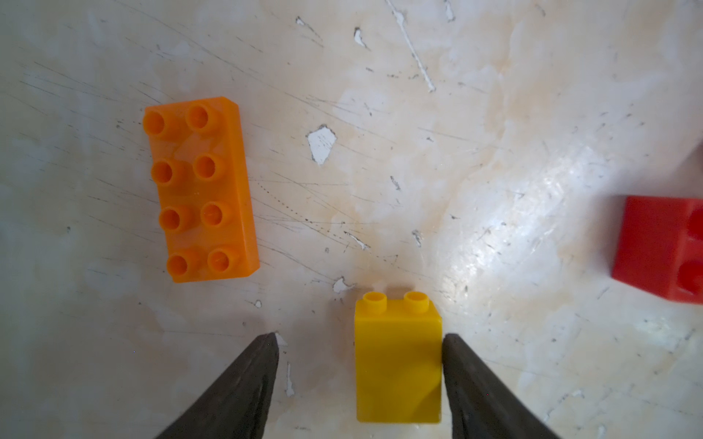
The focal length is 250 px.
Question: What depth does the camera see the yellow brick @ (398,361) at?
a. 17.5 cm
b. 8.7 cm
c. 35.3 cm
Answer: b

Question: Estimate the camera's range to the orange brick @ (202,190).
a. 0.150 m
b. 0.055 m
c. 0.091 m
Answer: c

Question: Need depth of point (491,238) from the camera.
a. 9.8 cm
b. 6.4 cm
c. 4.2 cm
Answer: a

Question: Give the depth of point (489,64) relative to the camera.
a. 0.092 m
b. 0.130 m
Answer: a

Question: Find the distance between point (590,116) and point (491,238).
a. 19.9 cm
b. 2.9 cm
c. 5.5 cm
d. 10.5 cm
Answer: c

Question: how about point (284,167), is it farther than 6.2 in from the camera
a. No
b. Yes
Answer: a

